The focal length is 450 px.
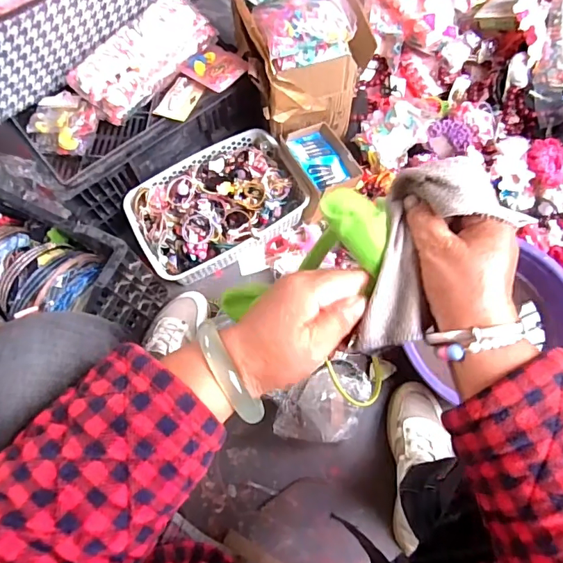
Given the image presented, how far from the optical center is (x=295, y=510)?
0.736m

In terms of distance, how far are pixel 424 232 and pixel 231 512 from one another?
0.608 meters

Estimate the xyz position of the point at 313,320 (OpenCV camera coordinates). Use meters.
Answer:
(0.021, 0.024, 0.292)

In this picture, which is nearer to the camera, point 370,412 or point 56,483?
point 56,483

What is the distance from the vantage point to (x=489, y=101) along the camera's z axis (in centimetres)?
90.5

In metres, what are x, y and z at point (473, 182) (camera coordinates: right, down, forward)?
(0.131, -0.068, 0.303)

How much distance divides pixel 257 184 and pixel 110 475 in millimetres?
598

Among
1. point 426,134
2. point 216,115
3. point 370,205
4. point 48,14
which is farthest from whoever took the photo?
point 426,134

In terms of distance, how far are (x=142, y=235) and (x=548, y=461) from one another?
0.666 metres

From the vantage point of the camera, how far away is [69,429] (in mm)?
271

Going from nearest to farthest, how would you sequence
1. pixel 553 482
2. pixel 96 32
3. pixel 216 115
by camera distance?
1. pixel 553 482
2. pixel 96 32
3. pixel 216 115

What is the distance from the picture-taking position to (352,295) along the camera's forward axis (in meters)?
0.308

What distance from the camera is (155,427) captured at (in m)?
0.267

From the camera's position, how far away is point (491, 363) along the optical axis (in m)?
0.271

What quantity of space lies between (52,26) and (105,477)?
63.7cm

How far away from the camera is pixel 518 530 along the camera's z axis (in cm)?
26.4

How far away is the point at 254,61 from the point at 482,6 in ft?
1.934

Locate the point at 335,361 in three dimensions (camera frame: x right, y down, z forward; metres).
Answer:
(0.085, 0.125, 0.721)

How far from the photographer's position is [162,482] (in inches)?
10.59

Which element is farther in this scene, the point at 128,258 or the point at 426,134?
the point at 426,134

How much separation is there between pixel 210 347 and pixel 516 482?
0.195 meters

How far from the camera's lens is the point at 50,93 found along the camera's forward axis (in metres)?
0.724
